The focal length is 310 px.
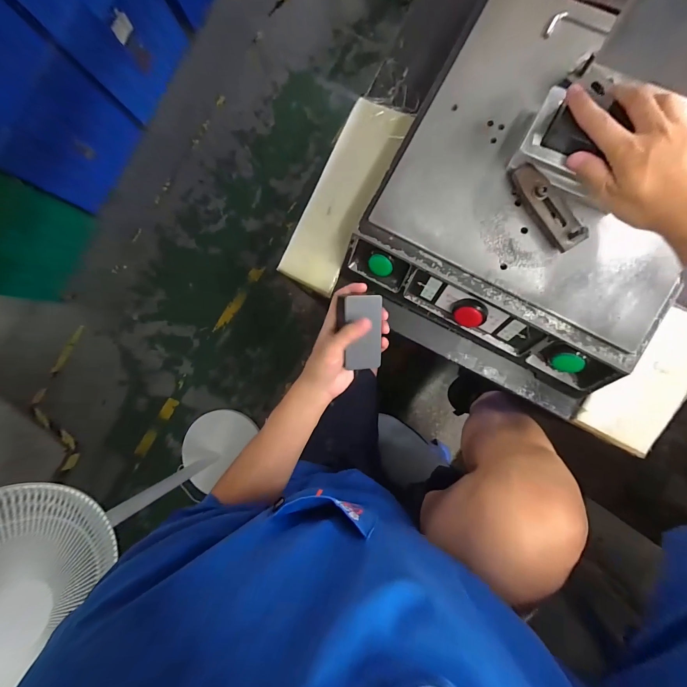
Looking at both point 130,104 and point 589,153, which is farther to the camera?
point 130,104

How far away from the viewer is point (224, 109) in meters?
1.153

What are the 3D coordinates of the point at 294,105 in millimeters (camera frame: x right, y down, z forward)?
(-178, -867, 1127)

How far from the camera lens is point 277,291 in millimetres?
1185

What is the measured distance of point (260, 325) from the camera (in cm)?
121.8

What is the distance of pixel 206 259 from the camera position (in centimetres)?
118.8

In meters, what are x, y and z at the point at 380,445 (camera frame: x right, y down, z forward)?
(0.076, 0.208, 0.632)

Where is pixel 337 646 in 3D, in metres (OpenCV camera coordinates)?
(-0.003, 0.175, 0.179)

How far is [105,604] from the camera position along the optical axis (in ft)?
0.583

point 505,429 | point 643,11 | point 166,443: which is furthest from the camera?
point 166,443

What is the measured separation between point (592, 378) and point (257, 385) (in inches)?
43.09

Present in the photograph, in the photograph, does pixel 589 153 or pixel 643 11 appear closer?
pixel 643 11

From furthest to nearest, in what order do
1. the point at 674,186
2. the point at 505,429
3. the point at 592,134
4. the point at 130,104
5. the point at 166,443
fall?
the point at 166,443 > the point at 130,104 > the point at 505,429 > the point at 592,134 > the point at 674,186

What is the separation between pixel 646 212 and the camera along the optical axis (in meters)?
0.284

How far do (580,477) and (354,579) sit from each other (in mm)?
666

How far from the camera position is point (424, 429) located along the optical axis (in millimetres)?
1111

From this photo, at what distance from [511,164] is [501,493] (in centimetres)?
36.9

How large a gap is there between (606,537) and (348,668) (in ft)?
2.464

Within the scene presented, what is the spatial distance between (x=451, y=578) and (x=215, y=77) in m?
1.551

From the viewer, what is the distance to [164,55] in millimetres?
1065

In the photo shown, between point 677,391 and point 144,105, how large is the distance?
1.584 m

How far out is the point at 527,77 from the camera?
1.242 ft

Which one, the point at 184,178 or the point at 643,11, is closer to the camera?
the point at 643,11
